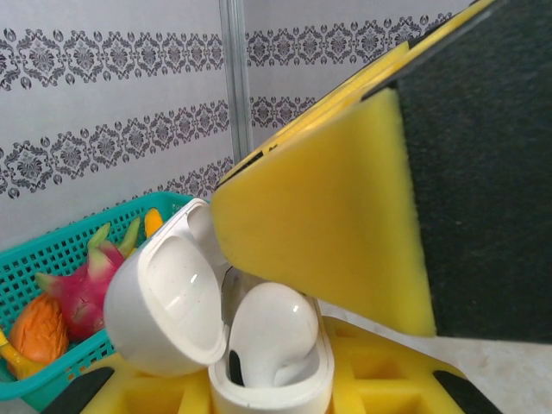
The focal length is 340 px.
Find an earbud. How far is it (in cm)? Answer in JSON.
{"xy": [274, 325], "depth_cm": 6.2}
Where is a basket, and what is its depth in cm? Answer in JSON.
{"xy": [56, 254], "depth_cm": 48.6}
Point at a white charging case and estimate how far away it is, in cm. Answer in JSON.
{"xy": [166, 327], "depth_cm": 5.8}
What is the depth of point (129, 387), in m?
0.066
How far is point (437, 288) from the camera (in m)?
0.046
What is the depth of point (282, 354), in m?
0.062
